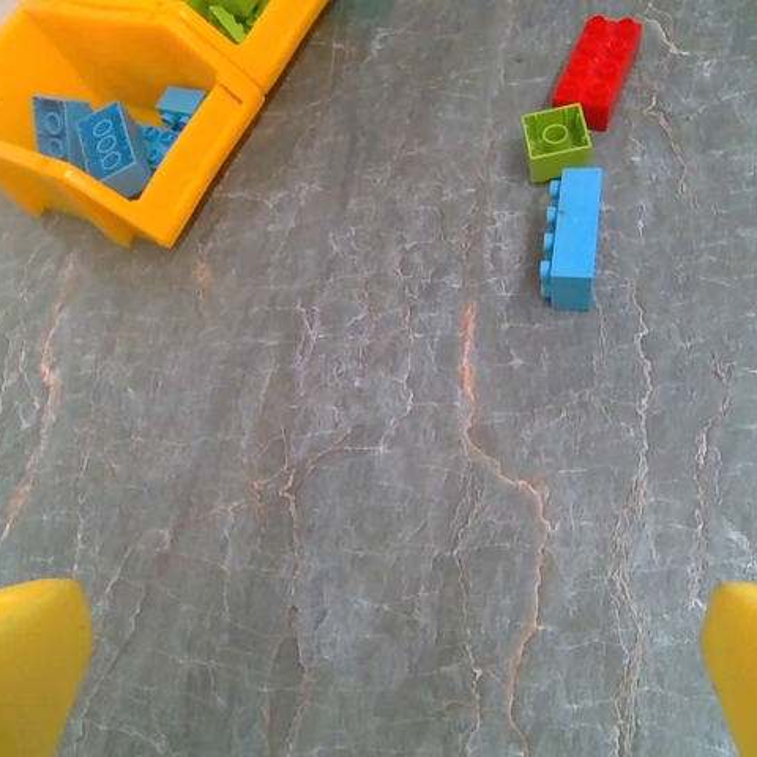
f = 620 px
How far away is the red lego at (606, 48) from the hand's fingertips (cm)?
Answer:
The fingertips are 35.8 cm from the red lego at (606, 48).
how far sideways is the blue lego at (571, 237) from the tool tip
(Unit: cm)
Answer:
Best guess: 8.3 cm to the right.
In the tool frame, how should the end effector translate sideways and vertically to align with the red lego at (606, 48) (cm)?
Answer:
To line the gripper up with the red lego at (606, 48) in its own frame, it should move 11.8 cm to the right and 8.9 cm up.
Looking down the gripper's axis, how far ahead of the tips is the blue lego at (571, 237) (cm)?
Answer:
22.5 cm or so.
